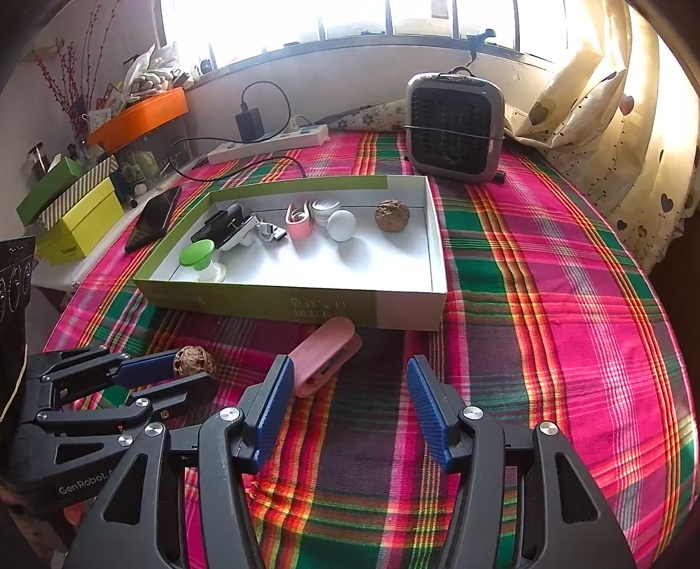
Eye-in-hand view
I want to know how far the spot at [191, 291] is from the camera. Approximately 6.7 inches
Estimate how far from the lens the spot at [362, 192] is. Approximately 9.8 inches
Give me the depth of the spot at [149, 126]. Approximately 14.7 inches
For this image, determine the depth of the spot at [152, 244]. Approximately 11.3 inches
